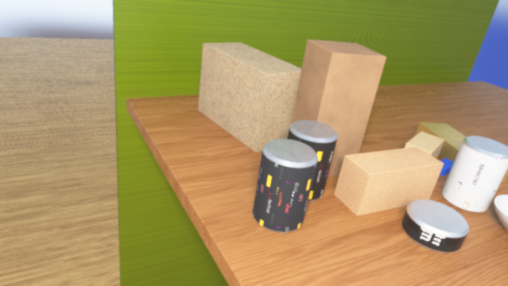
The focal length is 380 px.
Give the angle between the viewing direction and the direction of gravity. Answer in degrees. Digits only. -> 64
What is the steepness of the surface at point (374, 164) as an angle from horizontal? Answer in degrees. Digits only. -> 0
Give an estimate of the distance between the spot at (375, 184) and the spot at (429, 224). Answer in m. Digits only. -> 0.09
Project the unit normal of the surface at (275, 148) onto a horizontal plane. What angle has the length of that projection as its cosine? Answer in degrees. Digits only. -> 90
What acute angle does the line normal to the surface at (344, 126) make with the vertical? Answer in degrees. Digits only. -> 90
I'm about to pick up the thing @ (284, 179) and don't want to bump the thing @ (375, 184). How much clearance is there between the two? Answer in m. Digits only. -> 0.08
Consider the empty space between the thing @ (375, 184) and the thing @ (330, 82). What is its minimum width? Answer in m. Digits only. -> 0.05
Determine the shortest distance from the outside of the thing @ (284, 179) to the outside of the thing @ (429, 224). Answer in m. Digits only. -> 0.15
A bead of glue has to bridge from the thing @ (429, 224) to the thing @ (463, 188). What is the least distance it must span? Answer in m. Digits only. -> 0.07
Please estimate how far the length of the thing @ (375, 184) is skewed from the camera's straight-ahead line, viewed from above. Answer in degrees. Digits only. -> 61
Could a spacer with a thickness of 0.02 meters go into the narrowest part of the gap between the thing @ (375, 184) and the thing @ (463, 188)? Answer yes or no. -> Yes.
